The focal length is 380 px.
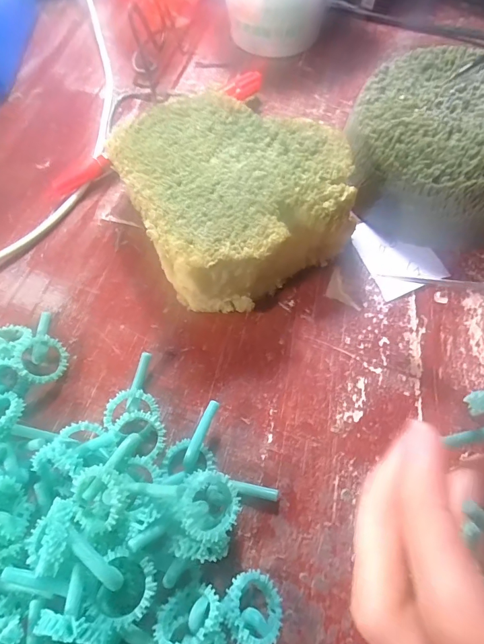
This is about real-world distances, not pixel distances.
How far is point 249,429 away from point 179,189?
107 mm

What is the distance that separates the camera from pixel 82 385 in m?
0.17

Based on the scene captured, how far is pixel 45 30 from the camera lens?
288 millimetres

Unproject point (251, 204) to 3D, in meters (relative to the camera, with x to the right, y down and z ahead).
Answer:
(0.004, -0.049, 0.160)

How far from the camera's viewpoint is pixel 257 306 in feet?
0.61

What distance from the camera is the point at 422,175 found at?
17.1cm

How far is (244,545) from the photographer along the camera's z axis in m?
0.14

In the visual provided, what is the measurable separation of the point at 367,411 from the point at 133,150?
0.16 meters

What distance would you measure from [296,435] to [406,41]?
0.29 meters

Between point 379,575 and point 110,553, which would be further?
point 110,553

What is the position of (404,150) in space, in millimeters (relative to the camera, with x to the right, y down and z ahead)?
(75, -79, 173)

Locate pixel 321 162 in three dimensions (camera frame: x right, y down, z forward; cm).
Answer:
(3.6, -7.2, 17.0)

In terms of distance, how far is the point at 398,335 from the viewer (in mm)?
178

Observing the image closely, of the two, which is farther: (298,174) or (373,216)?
(373,216)

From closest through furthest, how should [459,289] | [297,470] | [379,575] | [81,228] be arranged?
[379,575] → [297,470] → [459,289] → [81,228]

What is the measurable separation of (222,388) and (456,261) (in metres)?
0.14

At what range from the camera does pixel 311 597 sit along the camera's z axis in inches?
5.39

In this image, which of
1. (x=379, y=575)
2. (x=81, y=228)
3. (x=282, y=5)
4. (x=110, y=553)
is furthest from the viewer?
(x=282, y=5)

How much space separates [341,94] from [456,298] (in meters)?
0.16

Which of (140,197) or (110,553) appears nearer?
(110,553)

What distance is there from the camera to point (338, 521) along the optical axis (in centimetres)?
14.7

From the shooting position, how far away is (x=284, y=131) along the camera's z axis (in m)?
0.18

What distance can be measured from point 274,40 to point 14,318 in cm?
24.3
